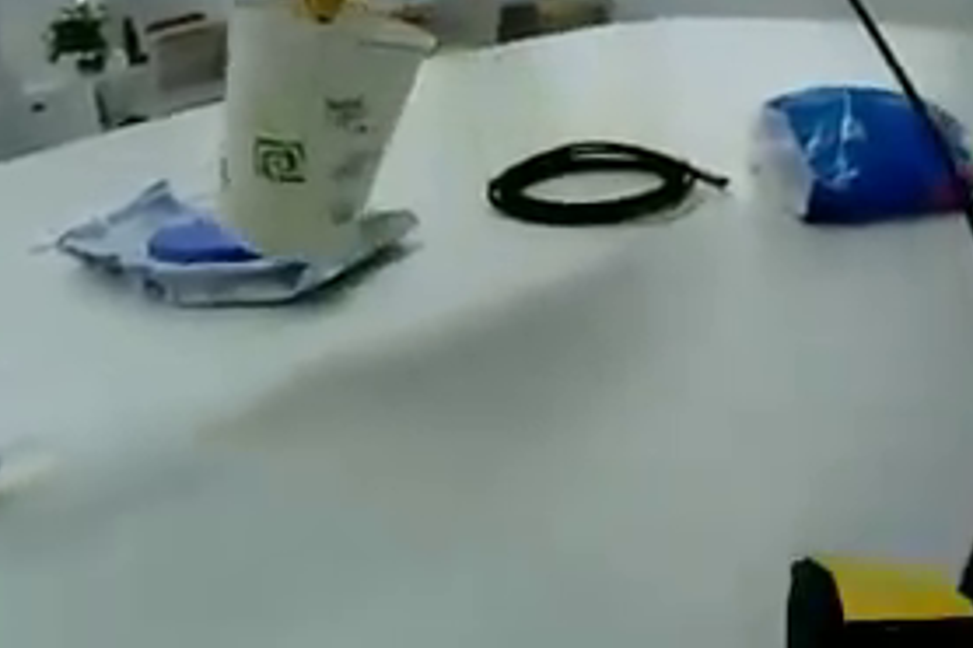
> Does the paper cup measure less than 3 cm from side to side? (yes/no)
no
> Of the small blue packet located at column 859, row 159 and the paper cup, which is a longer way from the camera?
the small blue packet
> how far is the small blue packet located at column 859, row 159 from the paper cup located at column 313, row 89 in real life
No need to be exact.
32 cm
